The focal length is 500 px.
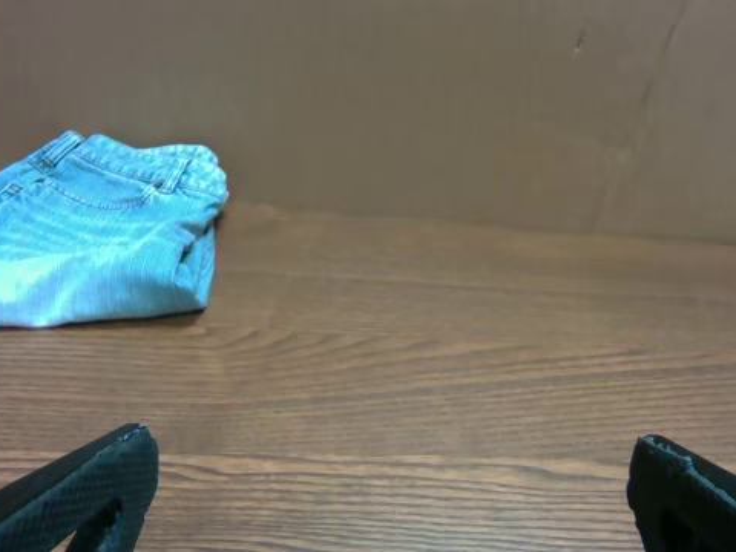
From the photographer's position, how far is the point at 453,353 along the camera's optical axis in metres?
0.398

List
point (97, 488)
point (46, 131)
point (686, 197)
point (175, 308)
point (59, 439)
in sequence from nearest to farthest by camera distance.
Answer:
1. point (97, 488)
2. point (59, 439)
3. point (175, 308)
4. point (46, 131)
5. point (686, 197)

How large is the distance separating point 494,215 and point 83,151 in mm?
469

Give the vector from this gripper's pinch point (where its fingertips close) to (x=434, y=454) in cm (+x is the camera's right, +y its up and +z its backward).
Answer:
(3.7, -7.8, -21.4)

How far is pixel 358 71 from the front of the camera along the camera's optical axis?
0.529 m

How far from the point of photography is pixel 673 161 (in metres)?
0.597

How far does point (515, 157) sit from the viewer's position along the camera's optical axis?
23.10 inches

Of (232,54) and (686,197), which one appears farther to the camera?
(686,197)

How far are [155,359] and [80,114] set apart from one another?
0.338 m

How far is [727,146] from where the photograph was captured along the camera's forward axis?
58.7 cm

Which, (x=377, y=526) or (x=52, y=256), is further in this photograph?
(x=52, y=256)

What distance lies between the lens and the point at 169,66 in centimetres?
52.4

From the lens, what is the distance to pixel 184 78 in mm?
531

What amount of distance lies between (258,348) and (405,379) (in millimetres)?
113

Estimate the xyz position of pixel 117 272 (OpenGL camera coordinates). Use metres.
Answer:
(-0.181, 0.003, -0.370)

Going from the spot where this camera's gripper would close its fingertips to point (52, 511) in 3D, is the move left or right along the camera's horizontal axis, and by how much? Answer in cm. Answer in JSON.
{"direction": "left", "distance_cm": 4.8}

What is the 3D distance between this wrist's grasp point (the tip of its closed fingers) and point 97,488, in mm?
49

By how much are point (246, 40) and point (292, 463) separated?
41.8 cm

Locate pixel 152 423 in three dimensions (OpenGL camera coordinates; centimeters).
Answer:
(-13.1, -9.0, -31.0)

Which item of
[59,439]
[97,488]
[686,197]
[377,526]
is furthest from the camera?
[686,197]

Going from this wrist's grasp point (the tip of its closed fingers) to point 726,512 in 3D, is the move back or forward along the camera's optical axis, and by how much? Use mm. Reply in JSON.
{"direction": "back", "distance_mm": 29}

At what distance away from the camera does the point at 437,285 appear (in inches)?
19.24

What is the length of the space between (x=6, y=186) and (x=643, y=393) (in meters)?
0.586

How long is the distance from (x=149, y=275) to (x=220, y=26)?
28.3 centimetres

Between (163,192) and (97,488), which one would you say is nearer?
(97,488)

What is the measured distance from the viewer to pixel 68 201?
483 mm

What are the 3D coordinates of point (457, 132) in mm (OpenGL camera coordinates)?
(104, 165, -569)
